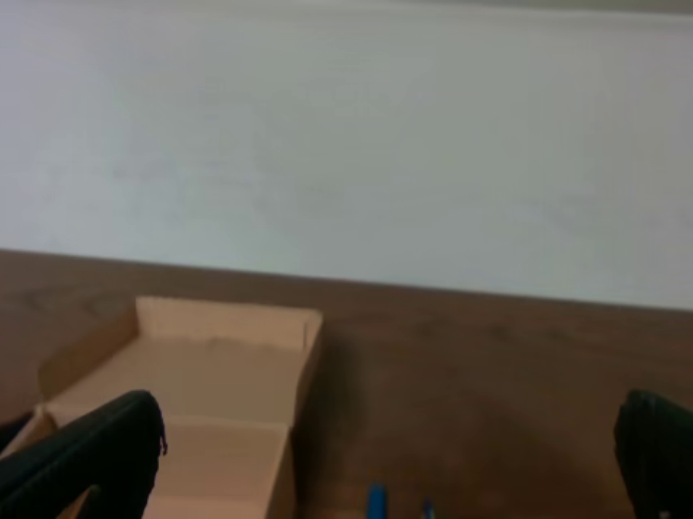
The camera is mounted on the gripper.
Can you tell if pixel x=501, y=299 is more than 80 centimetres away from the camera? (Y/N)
N
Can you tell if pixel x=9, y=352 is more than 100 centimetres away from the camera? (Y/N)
N
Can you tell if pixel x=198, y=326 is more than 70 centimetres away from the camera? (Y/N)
N
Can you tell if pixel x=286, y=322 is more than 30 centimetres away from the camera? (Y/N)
Y
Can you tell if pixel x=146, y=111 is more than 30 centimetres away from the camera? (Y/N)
Y
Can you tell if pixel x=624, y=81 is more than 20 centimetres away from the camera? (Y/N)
Y
